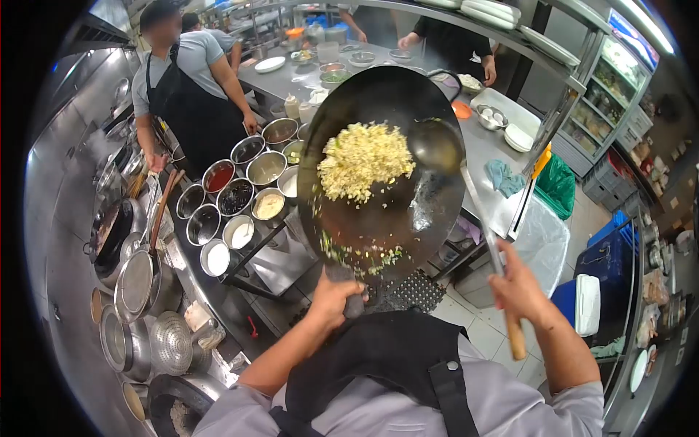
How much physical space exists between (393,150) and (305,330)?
38.8cm

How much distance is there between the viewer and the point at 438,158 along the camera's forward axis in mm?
489

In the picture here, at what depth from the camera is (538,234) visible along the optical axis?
0.96m

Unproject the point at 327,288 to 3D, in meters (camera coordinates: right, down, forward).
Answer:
(-0.072, 0.125, 0.366)

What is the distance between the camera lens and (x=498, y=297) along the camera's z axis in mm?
300

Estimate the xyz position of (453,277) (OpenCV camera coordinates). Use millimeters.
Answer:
(528, 393, 1311)

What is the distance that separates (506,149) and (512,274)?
77.3 centimetres

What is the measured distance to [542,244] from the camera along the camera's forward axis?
0.96 m

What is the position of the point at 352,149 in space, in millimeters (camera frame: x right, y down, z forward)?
(-32, -119, 399)

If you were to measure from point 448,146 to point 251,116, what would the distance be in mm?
1070

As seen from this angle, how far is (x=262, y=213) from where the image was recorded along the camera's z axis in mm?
678

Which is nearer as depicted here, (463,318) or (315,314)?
(315,314)

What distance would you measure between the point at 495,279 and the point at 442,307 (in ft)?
3.83

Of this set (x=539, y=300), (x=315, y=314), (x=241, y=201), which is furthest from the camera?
(x=241, y=201)

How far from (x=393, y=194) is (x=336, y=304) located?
295mm

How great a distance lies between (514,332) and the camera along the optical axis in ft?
0.88

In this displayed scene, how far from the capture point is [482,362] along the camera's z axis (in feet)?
0.72

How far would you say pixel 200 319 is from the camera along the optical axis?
48.1cm

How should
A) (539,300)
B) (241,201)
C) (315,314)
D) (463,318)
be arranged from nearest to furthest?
(539,300), (315,314), (241,201), (463,318)

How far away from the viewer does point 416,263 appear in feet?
1.81

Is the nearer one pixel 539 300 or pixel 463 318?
pixel 539 300

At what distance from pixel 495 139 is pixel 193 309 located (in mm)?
1339
